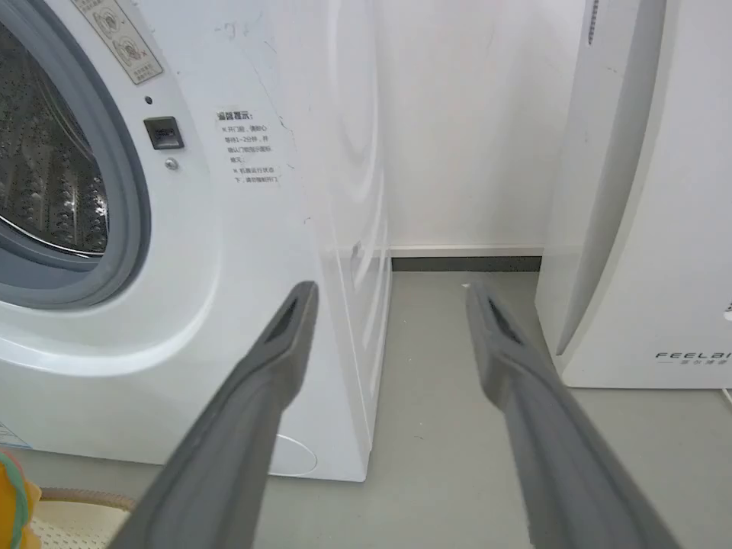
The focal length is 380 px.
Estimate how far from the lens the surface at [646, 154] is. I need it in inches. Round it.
Its depth is about 15 inches.
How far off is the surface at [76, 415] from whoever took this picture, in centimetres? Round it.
The camera is 50 centimetres from the surface at [76, 415].
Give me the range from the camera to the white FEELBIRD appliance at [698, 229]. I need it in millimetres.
Roughly 393 millimetres from the viewpoint.
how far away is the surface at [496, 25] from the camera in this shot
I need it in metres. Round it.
Roughly 0.60 metres.
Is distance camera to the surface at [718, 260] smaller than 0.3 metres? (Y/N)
N
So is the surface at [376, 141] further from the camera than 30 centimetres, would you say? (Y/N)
Y
